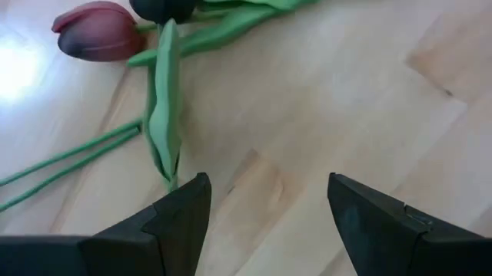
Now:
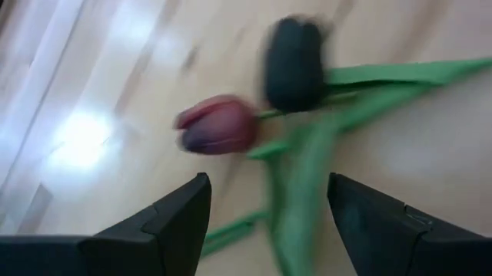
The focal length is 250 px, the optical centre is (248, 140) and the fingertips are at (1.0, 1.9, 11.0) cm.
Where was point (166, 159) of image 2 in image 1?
[58, 64]
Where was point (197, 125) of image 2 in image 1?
[73, 29]
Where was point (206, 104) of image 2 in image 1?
[82, 9]
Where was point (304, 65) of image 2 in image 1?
out of view
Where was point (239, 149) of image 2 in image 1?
[126, 57]
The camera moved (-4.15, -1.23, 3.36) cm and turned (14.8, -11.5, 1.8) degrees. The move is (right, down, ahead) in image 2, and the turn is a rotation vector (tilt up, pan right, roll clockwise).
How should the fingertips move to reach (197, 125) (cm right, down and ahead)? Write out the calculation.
In image 1: (73, 29)
Lens distortion: small
With the camera's turn undone = (73, 29) rotated by (-14.8, 11.5, -1.8) degrees = (146, 111)
Shift in x = 146 - 197 = -51 px
Pixels from centre = 146 - 248 = -102 px
Depth = (focal length · move right - pixels from centre · move ahead) / shift = (250 · (-4.15) - (-102) · 3.36) / (-51) = (-1037.5 - (-342.72)) / (-51) = -694.78 / (-51) = 13.6 cm
Right of the camera = (x - centre x) · depth / focal length = (197 - 248) · 13.6 / 250 = -2.8 cm
Down from the camera = (y - centre y) · depth / focal length = (125 - 140) · 13.6 / 250 = -0.8 cm
From the fingertips = (right, down, depth) - fingertips = (-2.8, -0.8, 13.6) - (1.0, 1.9, 11.0) = (-3.8, -2.7, 2.6) cm
Would the fingertips close on that exact spot? no
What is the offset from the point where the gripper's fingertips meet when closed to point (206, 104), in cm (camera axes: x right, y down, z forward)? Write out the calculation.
In image 1: (82, 9)
Lens distortion: small
With the camera's turn undone = (82, 9) rotated by (-14.8, 11.5, -1.8) degrees = (155, 95)
Shift in x = 155 - 206 = -51 px
Pixels from centre = 155 - 248 = -93 px
Depth = (focal length · move right - pixels from centre · move ahead) / shift = (250 · (-4.15) - (-93) · 3.36) / (-51) = (-1037.5 - (-312.48)) / (-51) = -725.02 / (-51) = 14.2 cm
Right of the camera = (x - centre x) · depth / focal length = (206 - 248) · 14.2 / 250 = -2.4 cm
Down from the camera = (y - centre y) · depth / focal length = (104 - 140) · 14.2 / 250 = -2.0 cm
From the fingertips = (right, down, depth) - fingertips = (-2.4, -2.0, 14.2) - (1.0, 1.9, 11.0) = (-3.4, -3.9, 3.2) cm
Would the fingertips close on that exact spot? no
